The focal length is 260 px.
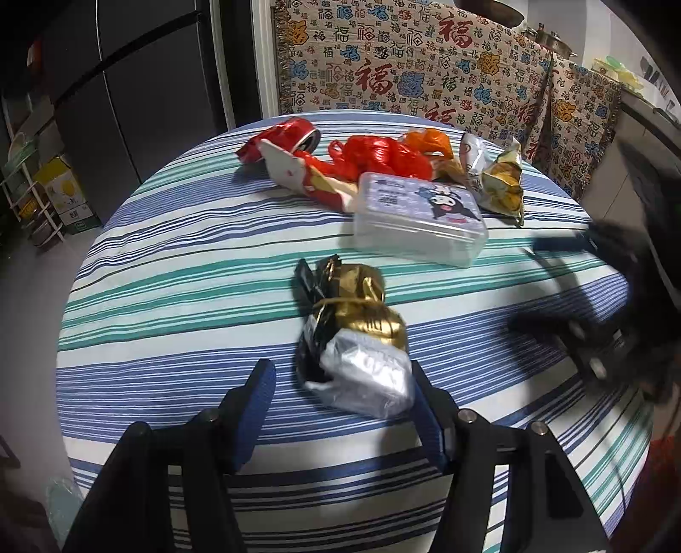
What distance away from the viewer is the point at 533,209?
0.782 ft

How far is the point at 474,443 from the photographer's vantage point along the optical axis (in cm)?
6.0

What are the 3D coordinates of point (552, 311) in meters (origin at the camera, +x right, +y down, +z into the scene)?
(0.171, 0.014, 0.155)

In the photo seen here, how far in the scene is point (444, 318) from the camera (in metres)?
0.152

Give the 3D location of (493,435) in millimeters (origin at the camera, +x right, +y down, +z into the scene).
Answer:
(49, 44, 62)

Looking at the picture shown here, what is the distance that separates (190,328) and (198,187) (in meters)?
0.174

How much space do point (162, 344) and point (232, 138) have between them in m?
0.328

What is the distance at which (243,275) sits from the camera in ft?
0.546

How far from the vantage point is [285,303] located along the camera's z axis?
15.5 cm

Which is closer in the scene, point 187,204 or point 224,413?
point 224,413

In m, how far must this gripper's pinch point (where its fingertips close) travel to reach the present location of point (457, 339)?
0.074

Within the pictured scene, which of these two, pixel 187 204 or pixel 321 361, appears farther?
pixel 187 204

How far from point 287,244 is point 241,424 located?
0.135 meters

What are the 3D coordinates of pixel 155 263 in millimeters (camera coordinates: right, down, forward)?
(-145, -24, 173)

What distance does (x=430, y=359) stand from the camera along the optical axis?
0.137m

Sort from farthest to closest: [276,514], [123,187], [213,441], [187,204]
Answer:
[123,187] > [187,204] > [276,514] > [213,441]

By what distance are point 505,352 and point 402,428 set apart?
8.2 centimetres

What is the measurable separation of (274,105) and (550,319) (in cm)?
91.1

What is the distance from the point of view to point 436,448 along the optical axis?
0.069 m

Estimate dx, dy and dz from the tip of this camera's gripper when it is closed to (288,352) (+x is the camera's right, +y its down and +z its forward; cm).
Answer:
(-2.6, -0.3, 0.7)

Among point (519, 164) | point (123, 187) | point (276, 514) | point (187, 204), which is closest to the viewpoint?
point (276, 514)

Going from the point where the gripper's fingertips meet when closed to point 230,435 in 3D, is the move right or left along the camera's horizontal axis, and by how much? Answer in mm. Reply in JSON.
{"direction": "left", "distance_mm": 33}

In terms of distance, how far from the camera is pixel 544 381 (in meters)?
0.124

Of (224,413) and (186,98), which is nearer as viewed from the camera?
(224,413)

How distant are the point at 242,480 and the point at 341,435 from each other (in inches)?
2.17

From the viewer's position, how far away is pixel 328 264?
0.139m

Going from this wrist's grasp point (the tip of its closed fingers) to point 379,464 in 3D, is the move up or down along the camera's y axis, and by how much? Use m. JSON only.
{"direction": "down", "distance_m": 0.047}
